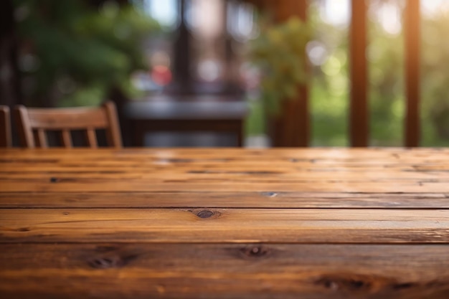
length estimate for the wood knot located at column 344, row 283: 2.4 inches
